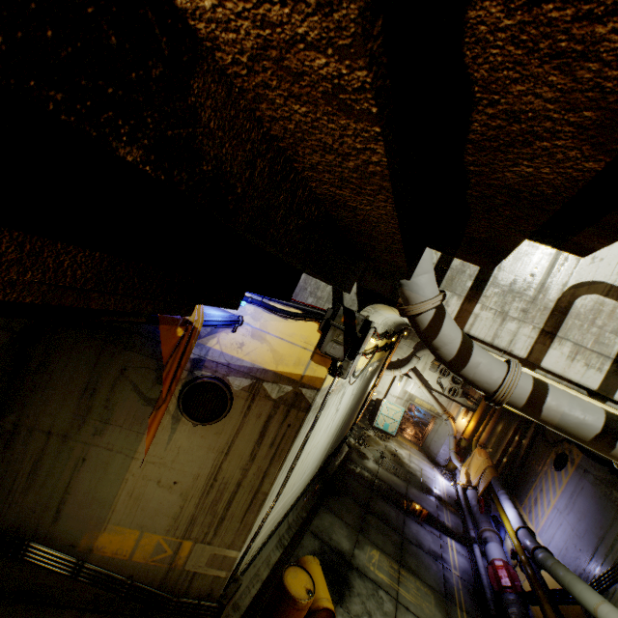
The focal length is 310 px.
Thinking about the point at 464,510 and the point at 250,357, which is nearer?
the point at 250,357

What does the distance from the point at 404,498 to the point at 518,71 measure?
657 inches

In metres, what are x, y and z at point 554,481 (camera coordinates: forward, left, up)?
(12.59, -10.02, -7.02)

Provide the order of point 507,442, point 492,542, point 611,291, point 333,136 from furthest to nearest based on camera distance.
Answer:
point 507,442 > point 492,542 > point 611,291 > point 333,136

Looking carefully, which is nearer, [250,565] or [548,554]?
[250,565]

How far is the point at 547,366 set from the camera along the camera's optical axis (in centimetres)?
417

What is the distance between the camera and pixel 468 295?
4.56 meters

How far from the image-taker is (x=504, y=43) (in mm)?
552

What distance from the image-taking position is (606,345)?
3.97 m

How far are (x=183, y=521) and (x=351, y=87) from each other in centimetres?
654

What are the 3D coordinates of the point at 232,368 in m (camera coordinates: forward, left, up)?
(4.93, 1.22, -0.95)

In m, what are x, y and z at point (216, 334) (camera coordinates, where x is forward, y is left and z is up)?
(4.79, 1.43, -0.40)

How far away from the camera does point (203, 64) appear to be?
550 millimetres

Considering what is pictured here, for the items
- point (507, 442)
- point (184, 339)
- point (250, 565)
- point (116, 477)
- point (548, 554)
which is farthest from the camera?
point (507, 442)

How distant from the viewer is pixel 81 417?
15.1 feet

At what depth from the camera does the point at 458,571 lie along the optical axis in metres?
11.0

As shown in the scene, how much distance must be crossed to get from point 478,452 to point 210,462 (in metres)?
18.4

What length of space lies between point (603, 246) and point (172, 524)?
6.55 meters

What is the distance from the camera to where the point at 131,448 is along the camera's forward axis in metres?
4.83

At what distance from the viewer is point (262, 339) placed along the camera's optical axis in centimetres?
495

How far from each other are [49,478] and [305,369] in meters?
4.18

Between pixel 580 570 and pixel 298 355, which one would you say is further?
pixel 580 570

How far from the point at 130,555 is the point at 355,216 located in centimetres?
674
